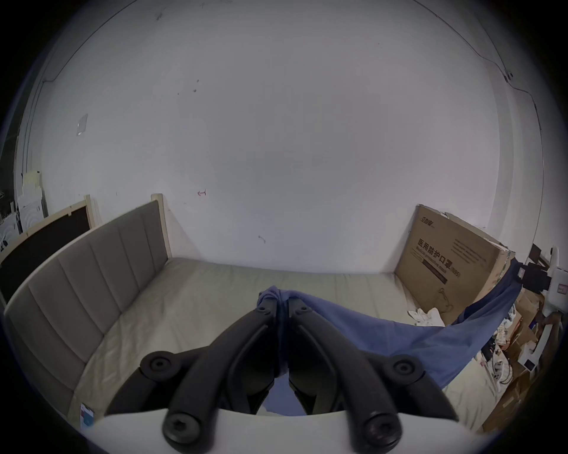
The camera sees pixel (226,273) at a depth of 84.4 cm.
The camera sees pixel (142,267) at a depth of 61.4 cm.
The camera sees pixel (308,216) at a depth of 85.4 cm.
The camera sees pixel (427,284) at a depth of 67.8 cm.
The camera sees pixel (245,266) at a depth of 94.9 cm.
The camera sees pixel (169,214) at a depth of 83.0 cm.
